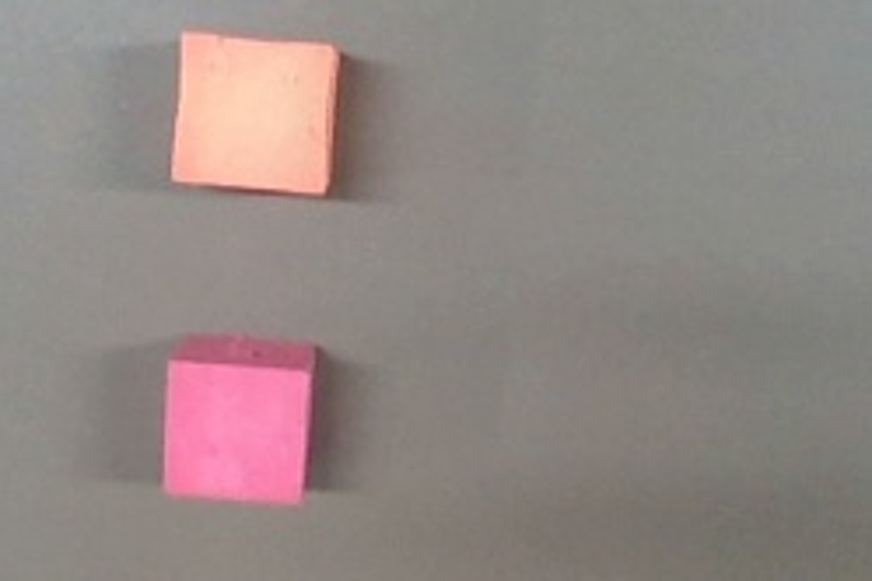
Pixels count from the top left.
Query: In which direction, left or right, would the red-pink cube at pixel (239, 421) need to slide to be horizontally centred in this wrist-camera image?
Result: right
Query: Looking at this image, is the orange block at pixel (257, 110) too wide for a gripper whose fingers open to 3 cm? (Y/N)
Result: Y
Query: Which direction on screen, down or up, brings the orange block at pixel (257, 110) to the red-pink cube at pixel (239, 421)?
Result: down
Query: Considering only horizontal position, should the orange block at pixel (257, 110) be moved right or left to be centred in the frame?
Result: right
